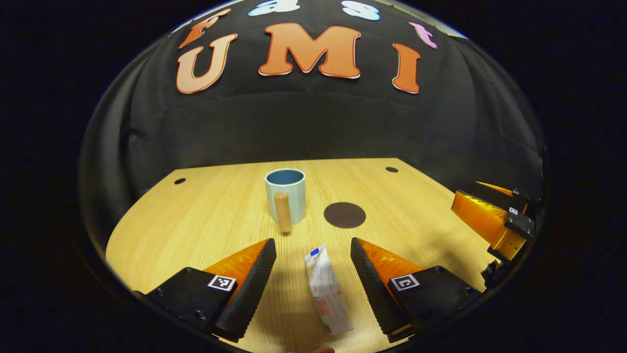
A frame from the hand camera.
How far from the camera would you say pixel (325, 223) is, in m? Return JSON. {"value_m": 0.288}
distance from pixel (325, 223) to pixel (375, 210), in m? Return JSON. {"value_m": 0.123}
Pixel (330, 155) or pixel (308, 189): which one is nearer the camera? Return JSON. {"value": "pixel (308, 189)"}
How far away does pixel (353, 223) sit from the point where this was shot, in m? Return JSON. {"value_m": 0.287}
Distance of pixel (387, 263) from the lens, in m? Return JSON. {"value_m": 0.087}
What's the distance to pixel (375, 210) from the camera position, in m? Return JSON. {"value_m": 0.324}
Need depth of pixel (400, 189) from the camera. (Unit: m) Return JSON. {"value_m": 0.411}
